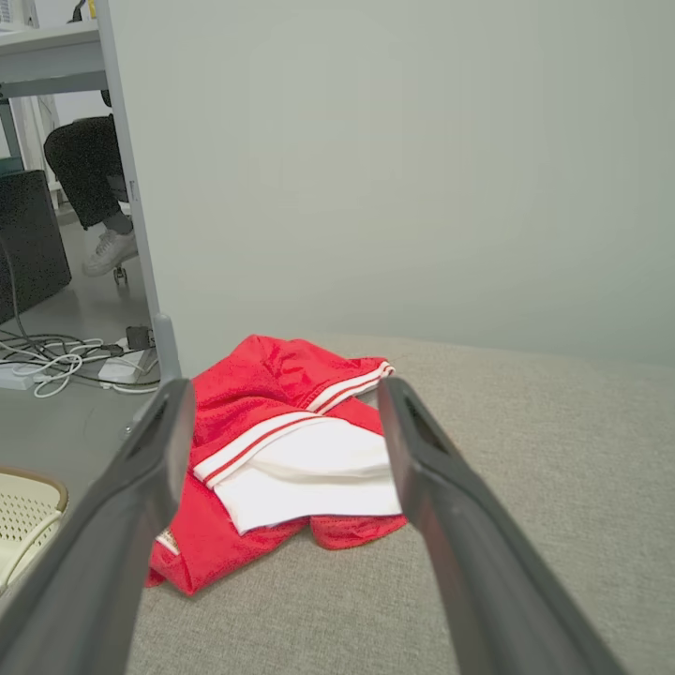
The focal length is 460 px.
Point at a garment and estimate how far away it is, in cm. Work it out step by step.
Location: (83, 142)
Opposite edges: (76, 120), (94, 224)
Size in the image = sqrt((94 - 76)^2 + (224 - 120)^2) = 106 px
True size ≈ 35.2 cm
Depth = focal length * true size / size in the image = 460 * 35.2 / 106 = 152.8 cm
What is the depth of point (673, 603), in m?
0.225
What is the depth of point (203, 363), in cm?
98.0
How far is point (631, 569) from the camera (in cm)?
24.3
